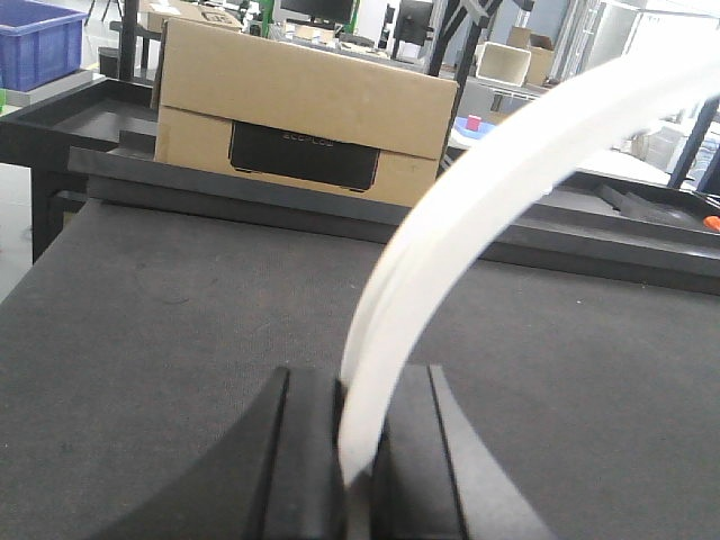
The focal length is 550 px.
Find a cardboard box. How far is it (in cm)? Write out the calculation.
Position in the image: (259, 109)
Edges: (161, 89), (443, 149)
Apparent size = sqrt((443 - 161)**2 + (149 - 89)**2) = 288 px
Real size ~ 45.4 cm
Distance from the camera = focal length * real size / apparent size = 550 * 45.4 / 288 = 86.7 cm
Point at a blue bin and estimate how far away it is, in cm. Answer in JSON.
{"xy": [41, 34], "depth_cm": 137.4}
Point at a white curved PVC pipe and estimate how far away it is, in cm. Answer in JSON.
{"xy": [605, 104], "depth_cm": 8.0}
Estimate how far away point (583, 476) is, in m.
0.558
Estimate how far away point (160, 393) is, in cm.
53.4
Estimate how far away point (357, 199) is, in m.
0.921
